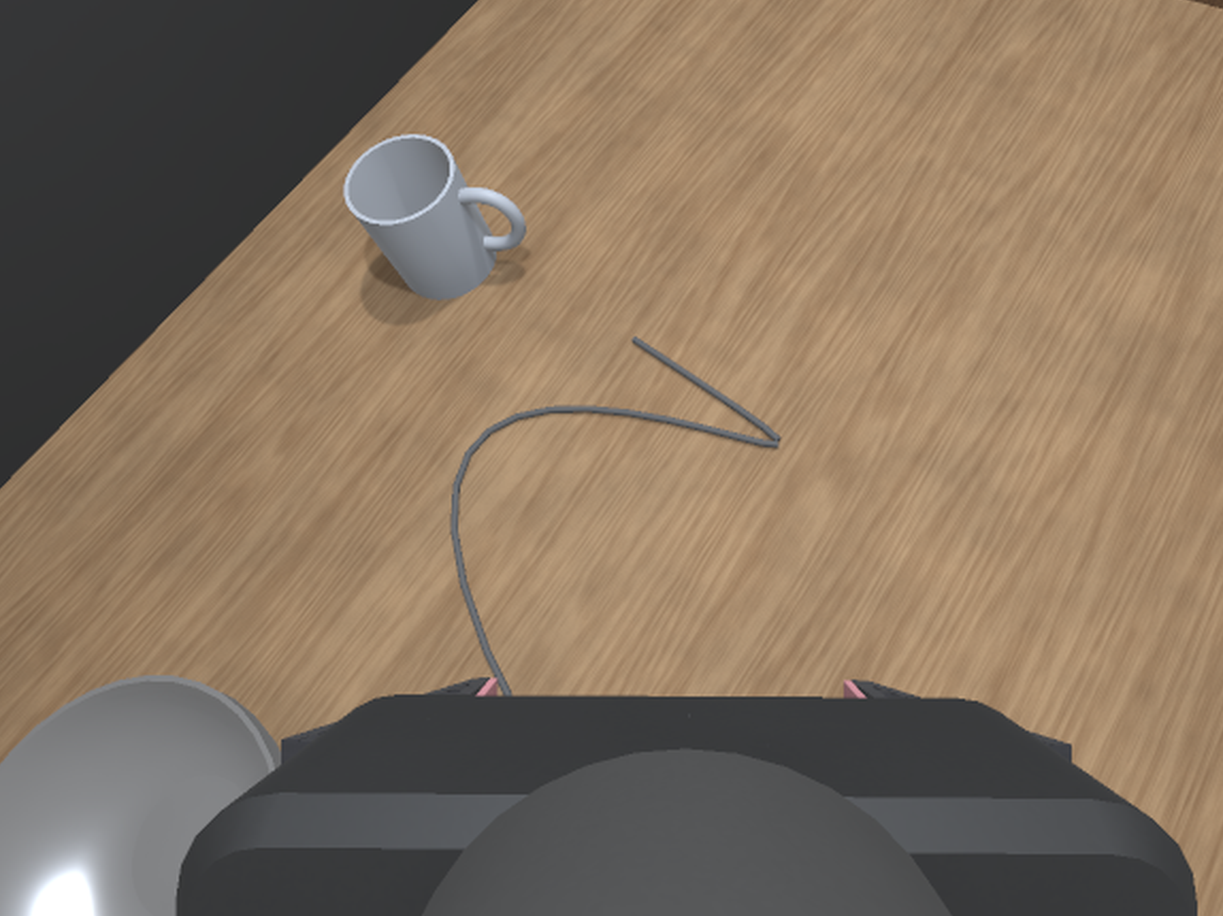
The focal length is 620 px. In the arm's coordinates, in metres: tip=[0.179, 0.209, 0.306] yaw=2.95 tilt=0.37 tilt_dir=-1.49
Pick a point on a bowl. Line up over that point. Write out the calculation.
Bowl: pixel (103, 833)
Spot straight below the gripper: (706, 700)
Offset right in the image ≈ -0.346 m
Offset up in the image ≈ -0.072 m
Image right, in the arm's axes = (cos(yaw), sin(yaw)) = (cos(2.95), sin(2.95)) = (-0.982, 0.190)
Image up, in the arm's axes = (-sin(yaw), cos(yaw)) = (-0.190, -0.982)
Move = offset right × image right + offset up × image up = -0.346 × (-0.982, 0.190) + (-0.072) × (-0.190, -0.982) = (0.353, 0.005) m
New position = tip + move = (0.179, 0.209) + (0.353, 0.005) = (0.532, 0.214) m
Length of the move = √(0.353² + 0.005²) = 0.353 m
Lined up already (within 0.02 m)? 0.353 ≥ 0.02, so no
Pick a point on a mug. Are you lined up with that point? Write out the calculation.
Mug: pixel (442, 233)
Spot straight below the gripper: (706, 700)
Offset right in the image ≈ -0.166 m
Offset up in the image ≈ 0.293 m
Image right, in the arm's axes = (cos(yaw), sin(yaw)) = (cos(2.95), sin(2.95)) = (-0.982, 0.190)
Image up, in the arm's axes = (-sin(yaw), cos(yaw)) = (-0.190, -0.982)
Move = offset right × image right + offset up × image up = -0.166 × (-0.982, 0.190) + 0.293 × (-0.190, -0.982) = (0.107, -0.319) m
New position = tip + move = (0.179, 0.209) + (0.107, -0.319) = (0.286, -0.110) m
Length of the move = √(0.107² + (-0.319)²) = 0.336 m
Lined up (within 0.02 m)? 0.336 ≥ 0.02, so no
